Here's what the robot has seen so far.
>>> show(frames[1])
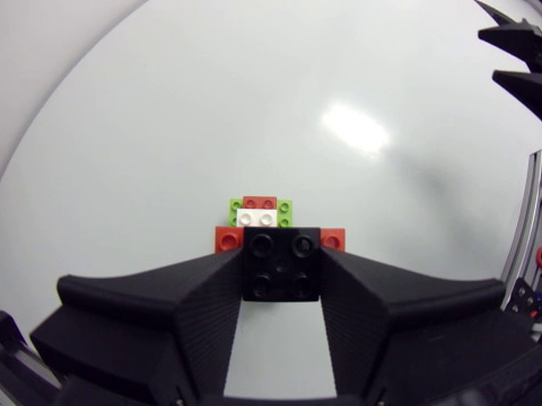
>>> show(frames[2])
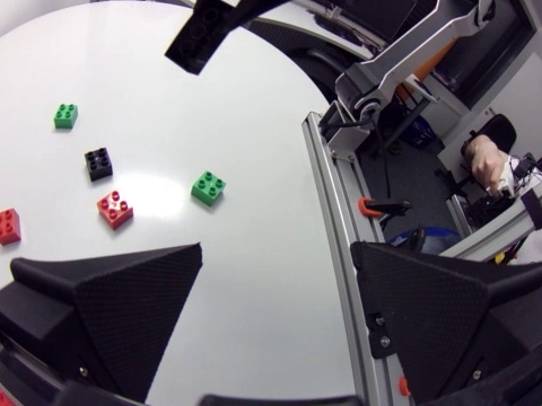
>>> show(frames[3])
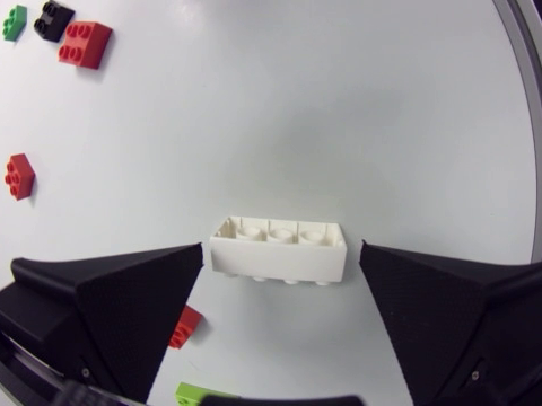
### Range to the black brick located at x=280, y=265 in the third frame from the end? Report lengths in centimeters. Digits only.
10.8

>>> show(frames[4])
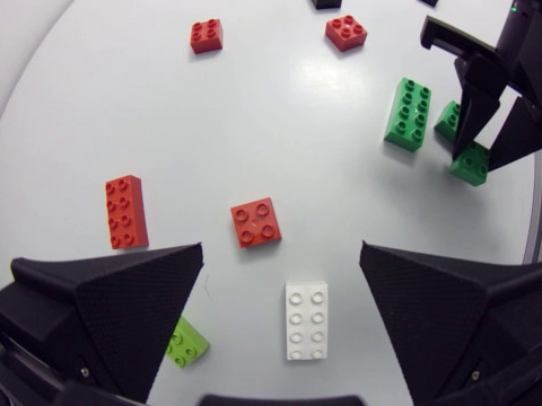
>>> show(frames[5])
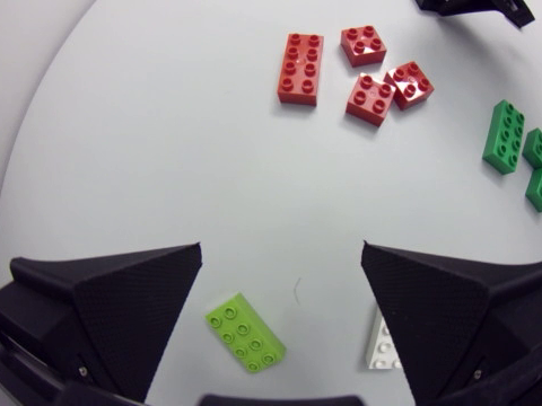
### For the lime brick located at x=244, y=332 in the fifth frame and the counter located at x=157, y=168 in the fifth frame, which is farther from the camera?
counter

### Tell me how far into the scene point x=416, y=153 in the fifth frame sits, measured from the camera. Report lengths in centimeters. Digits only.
18.1

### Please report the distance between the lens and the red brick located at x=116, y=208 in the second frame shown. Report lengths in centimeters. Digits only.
24.2

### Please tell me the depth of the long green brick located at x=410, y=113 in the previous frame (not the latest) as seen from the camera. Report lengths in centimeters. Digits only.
18.9

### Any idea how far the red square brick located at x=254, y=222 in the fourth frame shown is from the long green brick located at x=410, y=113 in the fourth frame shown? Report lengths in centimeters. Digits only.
16.1

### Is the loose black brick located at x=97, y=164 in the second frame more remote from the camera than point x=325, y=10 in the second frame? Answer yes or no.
No

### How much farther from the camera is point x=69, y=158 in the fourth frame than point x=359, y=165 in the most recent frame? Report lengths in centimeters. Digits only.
4.4

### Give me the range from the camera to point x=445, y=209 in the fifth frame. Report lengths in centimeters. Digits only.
17.4

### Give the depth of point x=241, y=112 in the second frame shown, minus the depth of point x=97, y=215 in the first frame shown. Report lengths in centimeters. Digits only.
13.7

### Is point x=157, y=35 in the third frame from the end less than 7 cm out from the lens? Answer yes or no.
No

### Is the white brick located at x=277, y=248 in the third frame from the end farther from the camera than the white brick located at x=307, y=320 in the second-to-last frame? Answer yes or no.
No

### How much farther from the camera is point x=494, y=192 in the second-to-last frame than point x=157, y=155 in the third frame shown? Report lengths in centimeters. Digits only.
4.9

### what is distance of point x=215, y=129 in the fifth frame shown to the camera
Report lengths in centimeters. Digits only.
21.4

